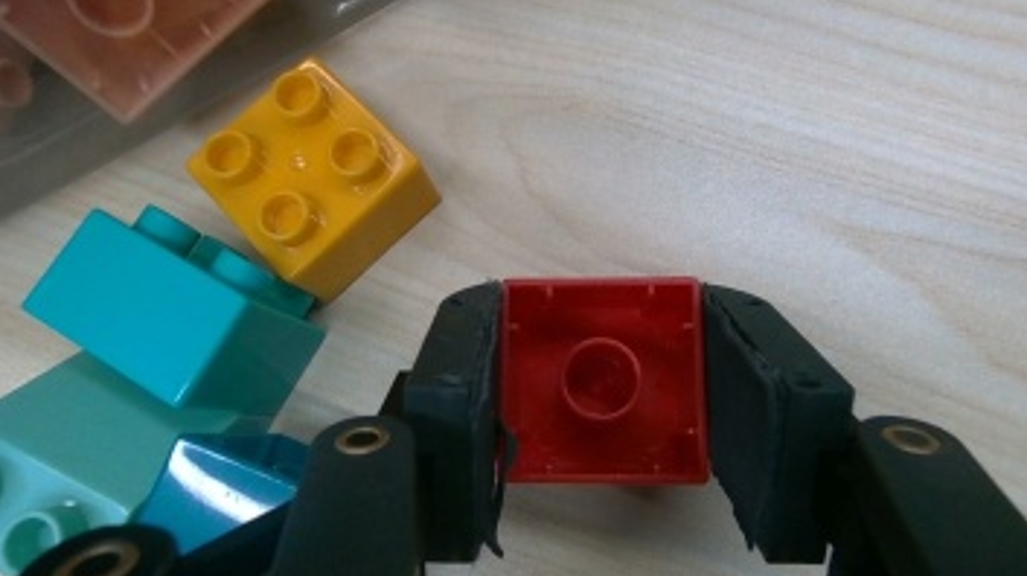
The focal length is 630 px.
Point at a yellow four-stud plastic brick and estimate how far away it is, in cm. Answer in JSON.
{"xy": [312, 170], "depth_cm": 11.3}
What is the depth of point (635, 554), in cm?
11.5
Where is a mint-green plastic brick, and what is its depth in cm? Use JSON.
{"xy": [30, 455], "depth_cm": 9.5}
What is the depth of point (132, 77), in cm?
11.9
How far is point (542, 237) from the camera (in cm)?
12.8
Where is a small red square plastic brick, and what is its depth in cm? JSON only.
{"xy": [600, 382], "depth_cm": 9.3}
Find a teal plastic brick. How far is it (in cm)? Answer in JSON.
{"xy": [161, 318], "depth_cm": 9.6}
